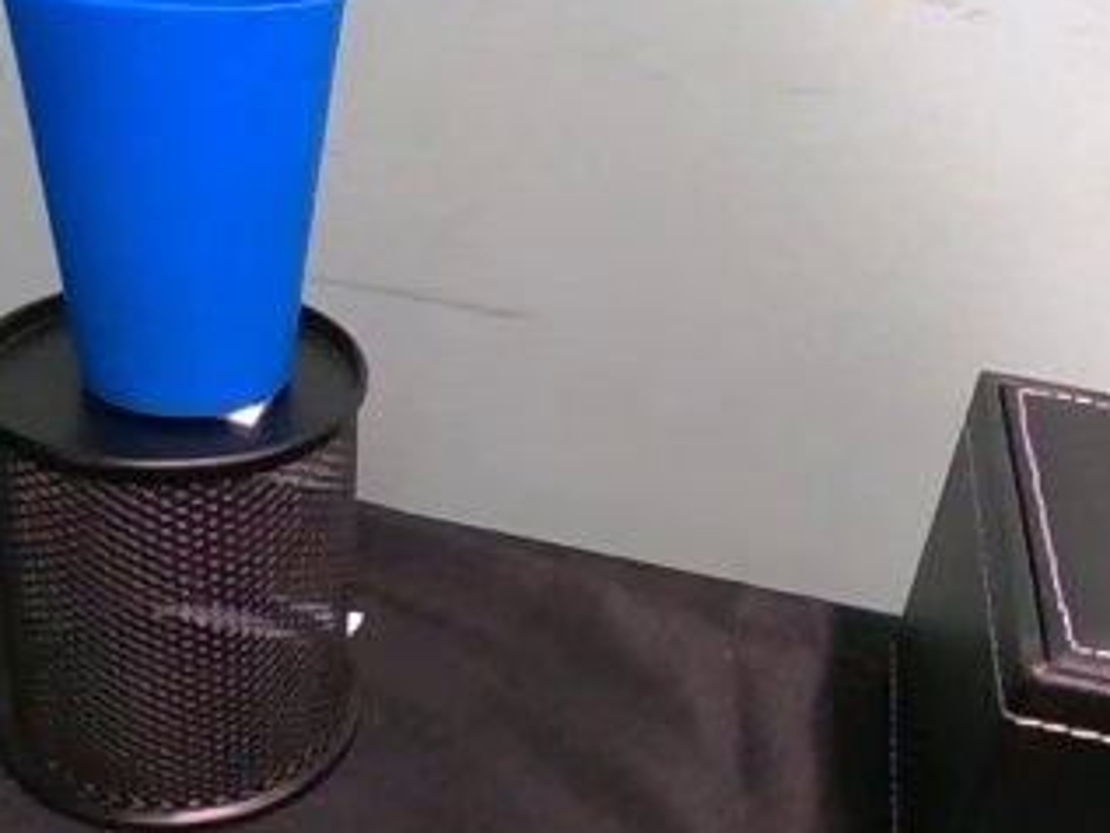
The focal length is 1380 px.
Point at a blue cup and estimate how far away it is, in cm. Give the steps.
Position in the image: (173, 64)
Opposite edges: (43, 178), (316, 178)
Apparent size = 316 - 43 = 273 px
True size ≈ 4.9 cm
Depth = focal length × true size / apparent size = 1380 × 4.9 / 273 = 24.8 cm
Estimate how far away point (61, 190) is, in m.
0.25
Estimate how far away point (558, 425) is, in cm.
70.5
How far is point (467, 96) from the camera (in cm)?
62.6
